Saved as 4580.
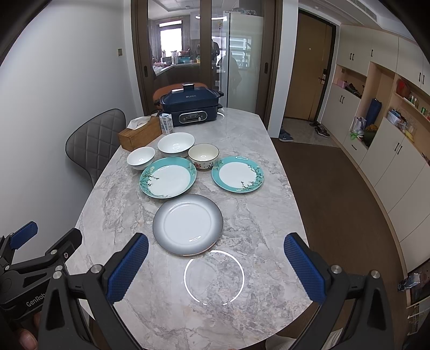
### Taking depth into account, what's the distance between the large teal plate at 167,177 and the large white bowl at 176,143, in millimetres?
203 mm.

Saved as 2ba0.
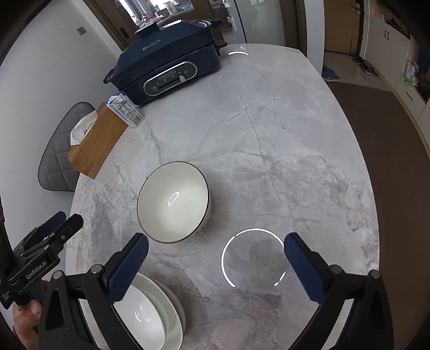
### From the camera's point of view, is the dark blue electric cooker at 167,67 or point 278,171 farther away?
The dark blue electric cooker at 167,67.

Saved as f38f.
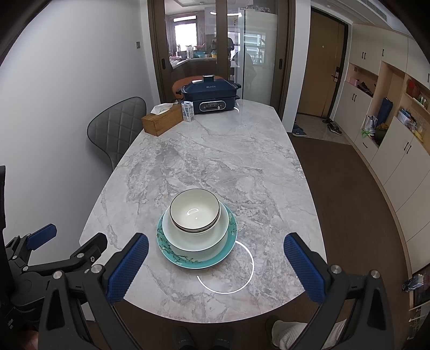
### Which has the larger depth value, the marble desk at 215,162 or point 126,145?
Point 126,145.

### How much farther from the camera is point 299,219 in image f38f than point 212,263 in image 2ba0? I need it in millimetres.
221 mm.

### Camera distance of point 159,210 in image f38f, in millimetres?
491 mm.

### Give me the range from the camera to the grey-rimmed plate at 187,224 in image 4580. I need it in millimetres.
457 mm.

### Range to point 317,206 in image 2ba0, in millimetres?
217 mm.

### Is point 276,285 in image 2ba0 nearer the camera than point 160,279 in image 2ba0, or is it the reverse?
Point 276,285 in image 2ba0.

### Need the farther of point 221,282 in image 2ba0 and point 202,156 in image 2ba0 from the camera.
Point 202,156 in image 2ba0.

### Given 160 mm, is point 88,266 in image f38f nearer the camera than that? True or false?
True.

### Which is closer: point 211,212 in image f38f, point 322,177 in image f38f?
Point 211,212 in image f38f.

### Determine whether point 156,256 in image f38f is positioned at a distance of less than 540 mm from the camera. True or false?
True.

